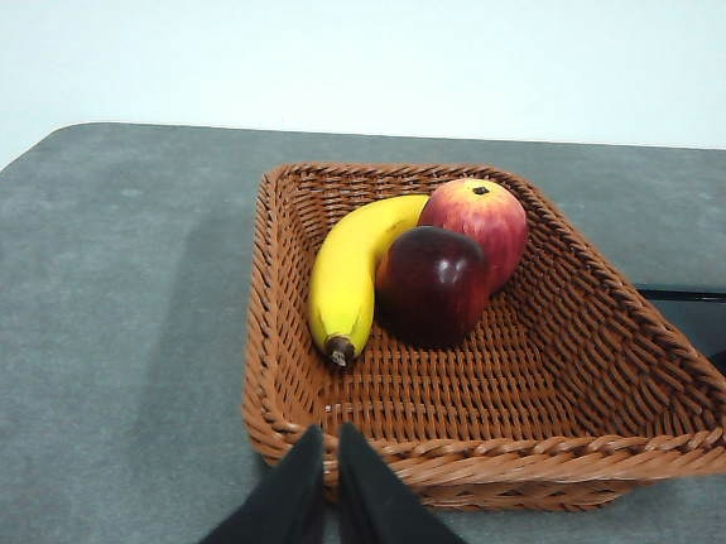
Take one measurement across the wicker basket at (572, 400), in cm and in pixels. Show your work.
Actual span ≈ 19.4 cm
Edge pixels: (247, 334), (687, 339)
Apparent span = √((687 - 247)² + (339 - 334)²) = 440 px
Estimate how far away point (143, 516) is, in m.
0.237
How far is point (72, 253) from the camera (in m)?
0.422
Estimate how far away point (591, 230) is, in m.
0.506
